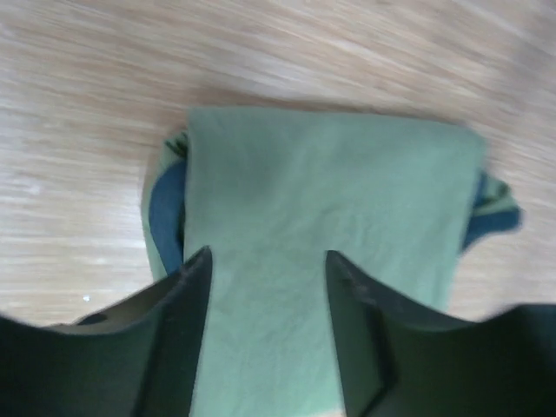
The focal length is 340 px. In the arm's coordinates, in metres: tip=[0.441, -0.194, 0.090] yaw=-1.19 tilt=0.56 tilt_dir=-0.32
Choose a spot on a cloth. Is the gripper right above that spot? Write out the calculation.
Cloth: pixel (287, 186)
Where the gripper would land: (250, 223)
Offset right in the image: about 0.020 m
Offset up in the image: about 0.017 m
Image right, in the arm's axes = (cos(yaw), sin(yaw)) = (cos(-1.19), sin(-1.19)) = (0.372, -0.928)
Image up, in the arm's axes = (-sin(yaw), cos(yaw)) = (0.928, 0.372)
Move = offset right * image right + offset up * image up = 0.020 * (0.372, -0.928) + 0.017 * (0.928, 0.372) = (0.023, -0.012) m
Target = tip + move = (0.441, -0.194) + (0.023, -0.012) = (0.464, -0.206) m
Distance to move = sqrt(0.023^2 + (-0.012)^2) = 0.026 m
Lined up (within 0.02 m)? 0.026 >= 0.02, so no
